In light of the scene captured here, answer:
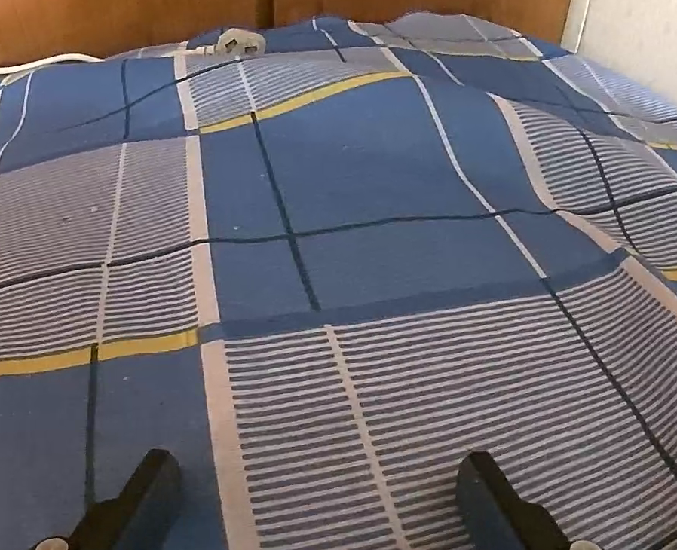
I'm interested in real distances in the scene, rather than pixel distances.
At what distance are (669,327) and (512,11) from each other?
483 mm

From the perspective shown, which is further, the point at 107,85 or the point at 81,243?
the point at 107,85

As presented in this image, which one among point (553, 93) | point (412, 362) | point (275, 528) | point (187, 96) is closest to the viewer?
point (275, 528)

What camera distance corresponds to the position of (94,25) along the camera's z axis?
1.189 feet

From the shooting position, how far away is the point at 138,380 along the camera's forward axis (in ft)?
0.426

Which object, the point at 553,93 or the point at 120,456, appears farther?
the point at 553,93

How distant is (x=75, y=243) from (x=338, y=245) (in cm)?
11.3

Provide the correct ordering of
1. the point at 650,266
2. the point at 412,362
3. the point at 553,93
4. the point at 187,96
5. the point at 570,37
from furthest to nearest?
the point at 570,37 → the point at 553,93 → the point at 187,96 → the point at 650,266 → the point at 412,362

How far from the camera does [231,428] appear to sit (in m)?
0.120

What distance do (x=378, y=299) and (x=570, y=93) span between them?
1.035 ft

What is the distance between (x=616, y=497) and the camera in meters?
0.106

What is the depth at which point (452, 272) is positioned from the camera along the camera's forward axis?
17.3 cm

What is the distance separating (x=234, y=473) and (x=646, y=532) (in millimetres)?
119

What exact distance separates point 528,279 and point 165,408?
0.140m

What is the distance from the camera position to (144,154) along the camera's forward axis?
0.230 m

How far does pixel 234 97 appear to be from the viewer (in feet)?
0.842

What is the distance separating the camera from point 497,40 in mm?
417

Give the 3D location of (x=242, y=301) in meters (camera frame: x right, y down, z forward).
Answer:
(-0.033, 0.009, 0.156)

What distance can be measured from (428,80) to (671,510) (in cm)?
23.4

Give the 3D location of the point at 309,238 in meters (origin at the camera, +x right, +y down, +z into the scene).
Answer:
(-0.011, -0.014, 0.183)

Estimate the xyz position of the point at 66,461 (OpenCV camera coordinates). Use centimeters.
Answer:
(-7.7, 5.1, 10.7)

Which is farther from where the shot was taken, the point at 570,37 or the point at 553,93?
the point at 570,37

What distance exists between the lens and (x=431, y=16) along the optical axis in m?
0.440
